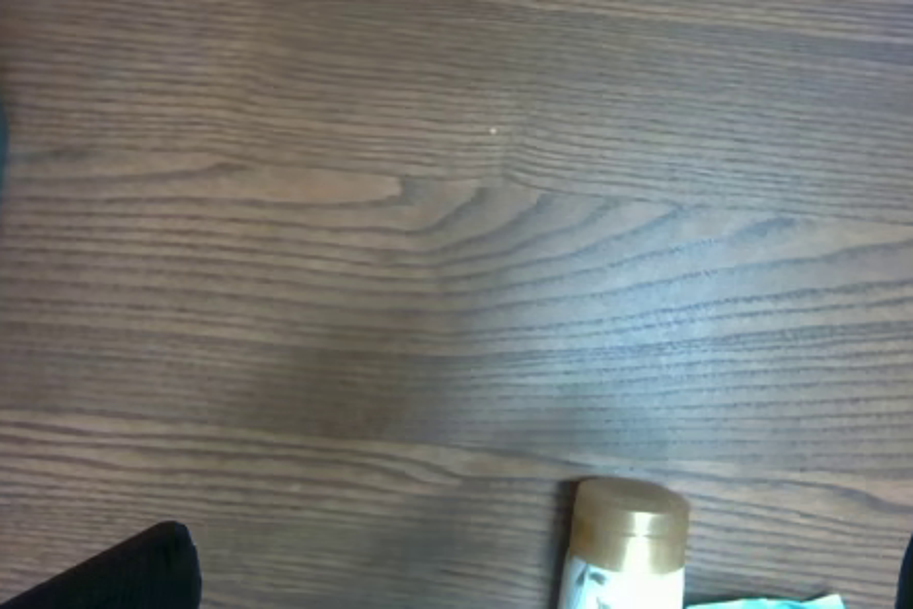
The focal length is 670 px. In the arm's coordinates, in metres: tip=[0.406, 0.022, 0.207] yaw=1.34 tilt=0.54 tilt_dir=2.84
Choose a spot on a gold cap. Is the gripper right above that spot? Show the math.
Gold cap: pixel (630, 517)
Going straight down, the gripper lands at: (516, 439)
Gap right in the picture ≈ 0.044 m
Gap up in the picture ≈ -0.027 m
Picture right, in the arm's axes = (cos(yaw), sin(yaw)) = (cos(1.34), sin(1.34)) = (0.229, 0.973)
Picture up, in the arm's axes = (-sin(yaw), cos(yaw)) = (-0.973, 0.229)
Move = gap right · picture right + gap up · picture up = 0.044 · (0.229, 0.973) + (-0.027) · (-0.973, 0.229) = (0.036, 0.037) m
Goal = tip + move = (0.406, 0.022) + (0.036, 0.037) = (0.442, 0.059) m
Distance to move = √(0.036² + 0.037²) = 0.052 m
Lined up (within 0.02 m)? 0.052 ≥ 0.02, so no
